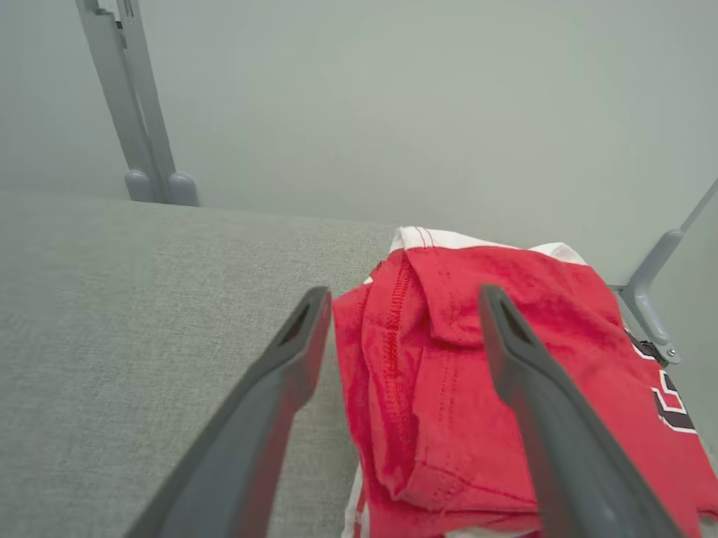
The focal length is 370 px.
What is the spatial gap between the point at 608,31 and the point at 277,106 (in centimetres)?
48.5

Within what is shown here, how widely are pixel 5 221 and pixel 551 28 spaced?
64.5 cm

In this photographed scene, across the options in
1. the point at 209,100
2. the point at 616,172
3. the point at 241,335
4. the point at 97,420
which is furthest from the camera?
the point at 616,172

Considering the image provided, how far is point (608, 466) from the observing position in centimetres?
5.6

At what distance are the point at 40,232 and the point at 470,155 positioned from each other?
55.4cm

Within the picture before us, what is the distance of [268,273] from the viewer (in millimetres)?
287

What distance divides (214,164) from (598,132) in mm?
635

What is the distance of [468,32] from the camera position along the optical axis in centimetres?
48.7

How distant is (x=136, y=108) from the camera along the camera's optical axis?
0.573m

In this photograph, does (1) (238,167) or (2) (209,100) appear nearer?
(2) (209,100)

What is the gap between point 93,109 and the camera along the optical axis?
575mm

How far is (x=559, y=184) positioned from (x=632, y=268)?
12.31 inches

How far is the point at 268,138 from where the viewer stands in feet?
1.962

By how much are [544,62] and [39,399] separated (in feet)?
2.115

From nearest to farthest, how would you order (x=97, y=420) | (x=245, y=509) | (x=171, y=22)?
(x=245, y=509) → (x=97, y=420) → (x=171, y=22)

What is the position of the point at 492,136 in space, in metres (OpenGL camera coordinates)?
(0.216, 0.215, -0.582)

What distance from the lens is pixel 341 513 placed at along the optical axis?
171 mm

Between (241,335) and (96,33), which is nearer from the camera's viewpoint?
(241,335)

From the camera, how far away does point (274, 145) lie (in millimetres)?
606

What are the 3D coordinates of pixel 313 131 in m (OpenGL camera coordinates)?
(-0.071, 0.216, -0.589)

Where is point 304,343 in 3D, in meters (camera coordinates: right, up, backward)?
(-0.013, -0.017, -0.088)

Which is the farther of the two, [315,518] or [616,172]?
[616,172]

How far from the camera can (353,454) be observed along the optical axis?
7.52 inches
